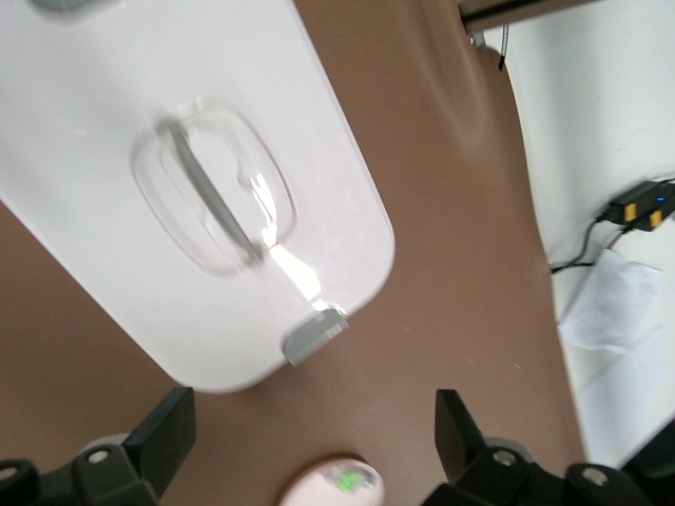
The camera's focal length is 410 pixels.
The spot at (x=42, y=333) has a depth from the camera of 42 centimetres.
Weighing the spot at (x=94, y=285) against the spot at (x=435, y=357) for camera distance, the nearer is the spot at (x=94, y=285).
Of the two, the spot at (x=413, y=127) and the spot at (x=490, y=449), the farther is the spot at (x=413, y=127).
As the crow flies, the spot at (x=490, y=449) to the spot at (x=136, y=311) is 28 centimetres.
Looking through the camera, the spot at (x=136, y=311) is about 31 centimetres away.
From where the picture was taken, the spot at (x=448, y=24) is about 50 centimetres away.
